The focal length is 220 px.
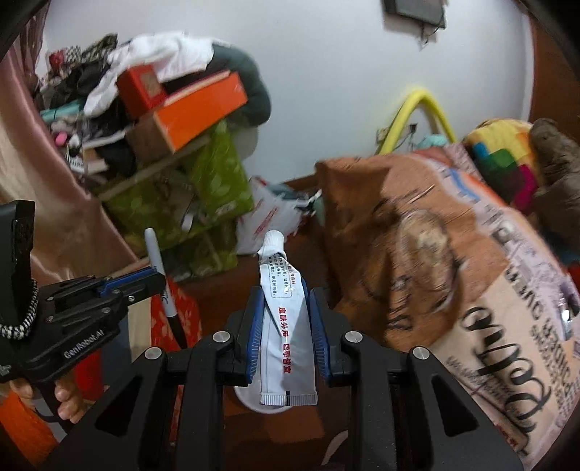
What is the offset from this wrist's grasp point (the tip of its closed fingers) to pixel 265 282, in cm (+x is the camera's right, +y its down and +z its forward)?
(-1.1, -1.3, -0.6)

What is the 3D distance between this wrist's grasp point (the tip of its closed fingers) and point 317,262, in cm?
79.0

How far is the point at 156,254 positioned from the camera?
0.165 m

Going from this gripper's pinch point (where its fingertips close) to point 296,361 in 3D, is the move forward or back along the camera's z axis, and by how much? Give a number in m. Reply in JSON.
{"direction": "back", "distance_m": 0.031}

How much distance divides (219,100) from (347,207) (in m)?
0.382

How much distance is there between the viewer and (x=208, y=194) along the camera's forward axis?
0.573 meters

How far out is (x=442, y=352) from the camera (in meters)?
0.232

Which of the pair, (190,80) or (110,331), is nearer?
(110,331)

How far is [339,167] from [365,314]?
30.6cm

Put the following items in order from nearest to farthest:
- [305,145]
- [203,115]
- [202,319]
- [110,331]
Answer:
[110,331] < [203,115] < [202,319] < [305,145]

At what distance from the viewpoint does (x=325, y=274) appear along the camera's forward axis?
2.821 ft

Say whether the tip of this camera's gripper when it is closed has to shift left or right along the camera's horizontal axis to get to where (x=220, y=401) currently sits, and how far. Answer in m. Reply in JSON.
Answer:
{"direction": "left", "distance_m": 0.020}

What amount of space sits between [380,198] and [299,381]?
0.338m

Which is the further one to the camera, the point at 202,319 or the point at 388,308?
the point at 202,319

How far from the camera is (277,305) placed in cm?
11.6

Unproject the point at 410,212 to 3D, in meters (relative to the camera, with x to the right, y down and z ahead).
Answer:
(0.202, -0.043, 0.310)

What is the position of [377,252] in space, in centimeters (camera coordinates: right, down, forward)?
(15.2, 2.1, 33.8)

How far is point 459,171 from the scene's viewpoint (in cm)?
40.3

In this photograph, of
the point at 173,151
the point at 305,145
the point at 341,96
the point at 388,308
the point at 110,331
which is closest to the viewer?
the point at 110,331

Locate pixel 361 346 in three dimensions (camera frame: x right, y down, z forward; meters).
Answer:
(0.029, 0.039, 0.071)

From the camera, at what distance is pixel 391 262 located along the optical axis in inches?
12.24

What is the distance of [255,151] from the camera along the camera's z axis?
3.343 ft

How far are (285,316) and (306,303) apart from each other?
0.046 feet

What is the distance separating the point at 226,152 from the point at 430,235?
0.492 m

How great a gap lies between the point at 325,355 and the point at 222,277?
908 mm

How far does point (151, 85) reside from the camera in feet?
1.104

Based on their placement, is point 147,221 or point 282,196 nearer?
point 147,221
